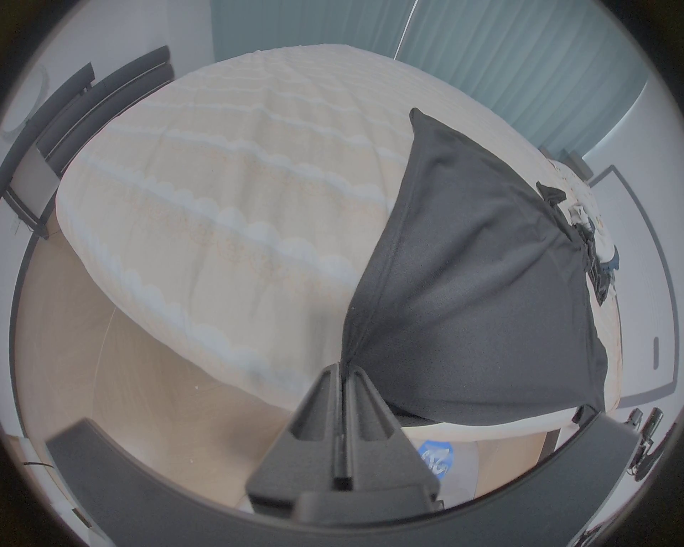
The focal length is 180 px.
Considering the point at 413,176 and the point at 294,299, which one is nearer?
the point at 294,299

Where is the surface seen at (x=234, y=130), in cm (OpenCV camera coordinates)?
(-11.6, -15.6, 15.3)

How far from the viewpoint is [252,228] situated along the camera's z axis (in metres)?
0.119

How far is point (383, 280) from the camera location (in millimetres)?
119

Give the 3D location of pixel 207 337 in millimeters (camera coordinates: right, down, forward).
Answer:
(-81, 39, 94)

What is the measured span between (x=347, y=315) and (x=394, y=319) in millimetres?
31

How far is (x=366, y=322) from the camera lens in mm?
110

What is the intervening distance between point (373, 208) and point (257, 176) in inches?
4.00

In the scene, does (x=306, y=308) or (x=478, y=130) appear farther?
(x=478, y=130)

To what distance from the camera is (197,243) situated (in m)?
0.107

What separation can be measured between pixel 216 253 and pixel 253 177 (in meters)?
0.072

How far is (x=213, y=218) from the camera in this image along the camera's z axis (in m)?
0.115

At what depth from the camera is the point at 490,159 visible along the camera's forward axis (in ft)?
0.711

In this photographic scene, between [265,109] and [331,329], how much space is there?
26.4 cm

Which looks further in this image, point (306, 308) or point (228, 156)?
point (228, 156)

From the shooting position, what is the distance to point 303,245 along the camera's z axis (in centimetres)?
12.3

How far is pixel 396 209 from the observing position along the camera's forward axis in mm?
147

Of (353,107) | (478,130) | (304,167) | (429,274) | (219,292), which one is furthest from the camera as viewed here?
(478,130)

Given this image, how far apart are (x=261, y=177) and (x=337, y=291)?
113 mm

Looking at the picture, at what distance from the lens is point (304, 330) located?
104mm

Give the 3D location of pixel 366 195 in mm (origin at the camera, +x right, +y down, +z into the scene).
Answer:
(22, -67, 151)

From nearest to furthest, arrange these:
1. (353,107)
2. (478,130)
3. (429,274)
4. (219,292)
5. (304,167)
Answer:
(219,292) → (429,274) → (304,167) → (353,107) → (478,130)

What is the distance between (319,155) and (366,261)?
117 millimetres
